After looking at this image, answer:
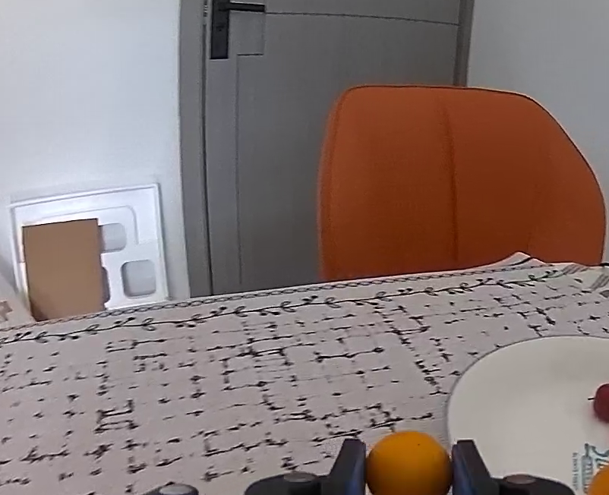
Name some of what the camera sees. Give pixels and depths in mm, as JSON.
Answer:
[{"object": "white plate", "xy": [532, 390], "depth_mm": 322}, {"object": "orange chair", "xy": [456, 185], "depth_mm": 827}]

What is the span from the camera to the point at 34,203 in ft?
5.07

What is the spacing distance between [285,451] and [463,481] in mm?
207

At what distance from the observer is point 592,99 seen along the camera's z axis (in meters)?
1.18

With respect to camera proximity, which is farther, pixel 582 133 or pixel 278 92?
pixel 278 92

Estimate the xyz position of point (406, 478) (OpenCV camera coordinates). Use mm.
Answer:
(24, 57, 130)

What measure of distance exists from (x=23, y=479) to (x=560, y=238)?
30.82 inches

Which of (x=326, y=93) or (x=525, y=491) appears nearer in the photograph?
(x=525, y=491)

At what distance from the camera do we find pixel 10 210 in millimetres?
1536

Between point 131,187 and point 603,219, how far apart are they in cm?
128.8

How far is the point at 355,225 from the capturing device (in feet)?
2.30

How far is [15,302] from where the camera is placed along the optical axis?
4.826 ft

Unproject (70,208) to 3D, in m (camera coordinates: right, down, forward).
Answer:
(-0.698, -0.130, 1.575)

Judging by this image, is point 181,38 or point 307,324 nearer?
point 307,324

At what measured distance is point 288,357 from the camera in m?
0.39

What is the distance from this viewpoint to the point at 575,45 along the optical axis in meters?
1.22

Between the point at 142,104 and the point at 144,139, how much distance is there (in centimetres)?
10.3

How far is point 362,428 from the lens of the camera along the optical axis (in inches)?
12.57
